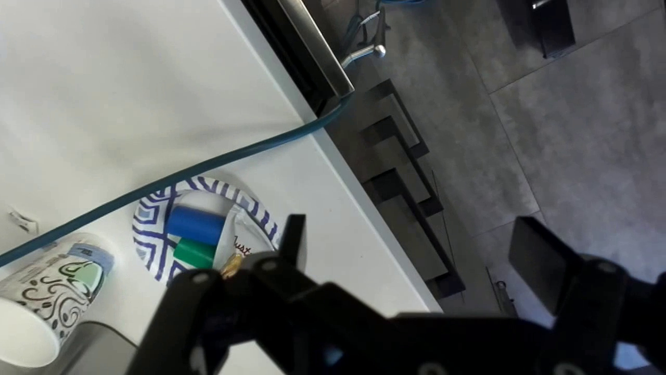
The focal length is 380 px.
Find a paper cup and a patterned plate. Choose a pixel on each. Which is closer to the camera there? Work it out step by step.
Paper cup: pixel (49, 292), depth ~ 34.7 cm
Patterned plate: pixel (156, 242), depth ~ 38.5 cm
Compare the depths: 34.7 < 38.5
Closer to the camera: paper cup
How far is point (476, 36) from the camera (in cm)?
107.5
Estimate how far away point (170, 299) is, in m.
0.10
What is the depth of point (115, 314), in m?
0.49
